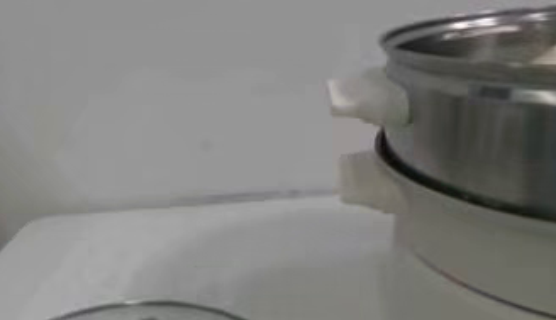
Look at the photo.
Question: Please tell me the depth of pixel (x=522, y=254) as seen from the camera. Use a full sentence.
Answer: Seen from the camera, pixel (x=522, y=254) lies at a depth of 286 mm.

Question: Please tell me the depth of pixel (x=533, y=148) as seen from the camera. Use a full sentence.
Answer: Seen from the camera, pixel (x=533, y=148) lies at a depth of 263 mm.

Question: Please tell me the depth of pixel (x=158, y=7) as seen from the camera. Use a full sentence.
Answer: Seen from the camera, pixel (x=158, y=7) lies at a depth of 632 mm.

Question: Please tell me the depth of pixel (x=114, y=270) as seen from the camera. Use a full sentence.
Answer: Seen from the camera, pixel (x=114, y=270) lies at a depth of 554 mm.

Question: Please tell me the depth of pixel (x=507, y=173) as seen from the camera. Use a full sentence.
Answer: Seen from the camera, pixel (x=507, y=173) lies at a depth of 276 mm.

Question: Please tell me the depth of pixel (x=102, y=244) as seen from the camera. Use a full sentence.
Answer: Seen from the camera, pixel (x=102, y=244) lies at a depth of 607 mm.

